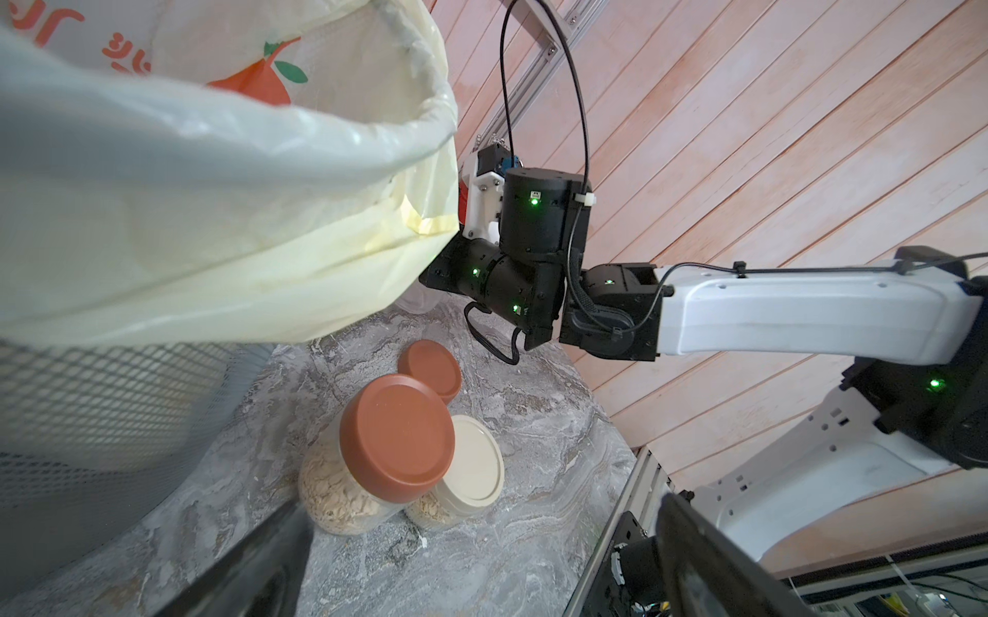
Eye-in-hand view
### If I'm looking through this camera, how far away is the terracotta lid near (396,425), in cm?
24 cm

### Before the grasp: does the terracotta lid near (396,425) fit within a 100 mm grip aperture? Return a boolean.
True

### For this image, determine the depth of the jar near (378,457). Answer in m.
0.22 m

